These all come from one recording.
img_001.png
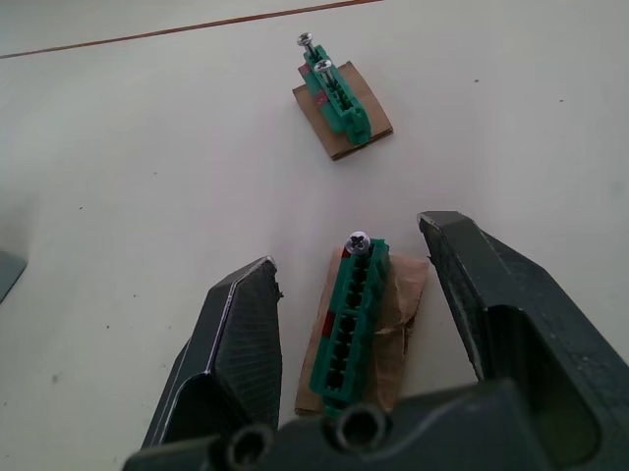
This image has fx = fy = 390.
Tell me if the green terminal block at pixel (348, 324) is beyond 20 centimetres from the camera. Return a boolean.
False

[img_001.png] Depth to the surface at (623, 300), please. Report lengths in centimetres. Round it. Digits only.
10

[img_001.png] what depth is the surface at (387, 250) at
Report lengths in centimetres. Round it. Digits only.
11

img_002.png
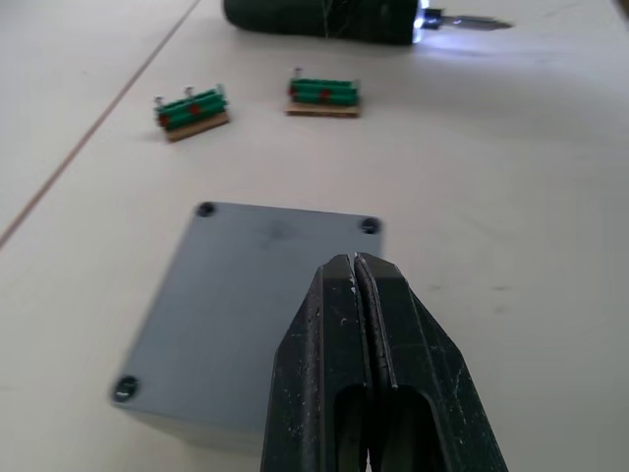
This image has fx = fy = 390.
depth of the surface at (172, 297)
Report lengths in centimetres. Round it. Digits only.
13

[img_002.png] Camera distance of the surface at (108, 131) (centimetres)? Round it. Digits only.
27

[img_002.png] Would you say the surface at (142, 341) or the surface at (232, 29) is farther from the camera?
surface at (232, 29)

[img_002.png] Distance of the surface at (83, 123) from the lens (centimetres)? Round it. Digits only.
27

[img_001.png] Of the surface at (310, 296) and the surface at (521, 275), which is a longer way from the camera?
surface at (310, 296)

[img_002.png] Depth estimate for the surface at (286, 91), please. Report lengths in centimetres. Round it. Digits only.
28

